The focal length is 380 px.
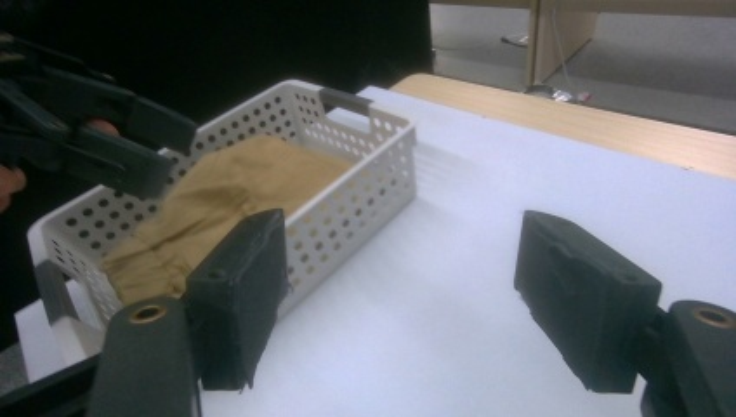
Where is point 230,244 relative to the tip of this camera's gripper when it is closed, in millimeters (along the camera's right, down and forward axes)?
(-37, 1, -34)

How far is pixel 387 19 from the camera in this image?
47.72 inches

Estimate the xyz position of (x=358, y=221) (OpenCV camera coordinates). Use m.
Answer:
(-0.008, 0.011, 0.322)

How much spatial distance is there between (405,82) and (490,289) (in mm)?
419

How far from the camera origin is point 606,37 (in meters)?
1.952

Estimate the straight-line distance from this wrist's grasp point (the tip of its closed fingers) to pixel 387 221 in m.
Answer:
0.242

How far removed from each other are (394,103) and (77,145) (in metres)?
0.400

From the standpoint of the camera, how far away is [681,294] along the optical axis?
25.2cm

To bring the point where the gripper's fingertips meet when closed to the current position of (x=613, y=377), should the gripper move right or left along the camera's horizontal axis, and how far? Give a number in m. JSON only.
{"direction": "right", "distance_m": 0.037}

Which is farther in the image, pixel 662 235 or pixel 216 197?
pixel 216 197

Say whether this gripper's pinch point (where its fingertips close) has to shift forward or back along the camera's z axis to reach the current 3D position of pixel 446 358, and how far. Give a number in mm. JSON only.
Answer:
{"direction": "forward", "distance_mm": 141}

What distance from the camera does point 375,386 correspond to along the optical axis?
25.0 centimetres

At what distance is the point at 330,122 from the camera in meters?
0.424

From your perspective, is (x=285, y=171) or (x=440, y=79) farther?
(x=440, y=79)

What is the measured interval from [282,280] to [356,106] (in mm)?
312

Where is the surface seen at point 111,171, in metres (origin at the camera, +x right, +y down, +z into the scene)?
(-0.131, -0.019, 0.192)

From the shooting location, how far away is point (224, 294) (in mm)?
65

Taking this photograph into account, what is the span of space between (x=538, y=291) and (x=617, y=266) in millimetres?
20

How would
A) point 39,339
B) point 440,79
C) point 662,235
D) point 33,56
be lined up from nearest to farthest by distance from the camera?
point 33,56 → point 662,235 → point 39,339 → point 440,79

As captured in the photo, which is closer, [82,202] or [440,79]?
[82,202]

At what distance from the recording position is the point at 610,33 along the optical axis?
6.473 feet

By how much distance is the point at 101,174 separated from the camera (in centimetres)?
19.3

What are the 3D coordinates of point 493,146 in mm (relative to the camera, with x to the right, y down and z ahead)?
(136, -66, 407)

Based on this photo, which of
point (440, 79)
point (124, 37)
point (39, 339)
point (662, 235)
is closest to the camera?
point (662, 235)

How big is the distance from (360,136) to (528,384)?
0.270 m

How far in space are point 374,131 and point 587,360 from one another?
32.0 centimetres

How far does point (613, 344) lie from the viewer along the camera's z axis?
68mm
